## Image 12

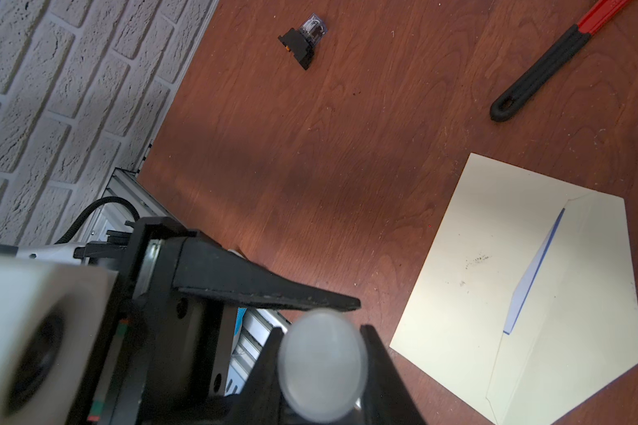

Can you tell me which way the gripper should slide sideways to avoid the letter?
left
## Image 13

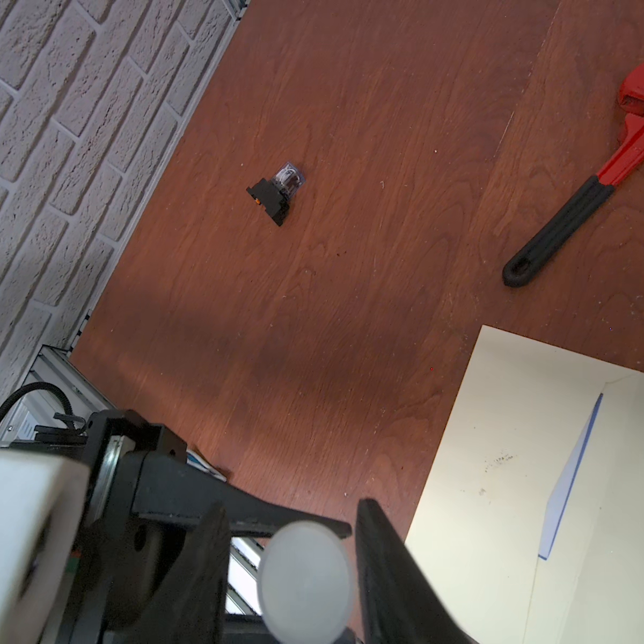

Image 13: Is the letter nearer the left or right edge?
right
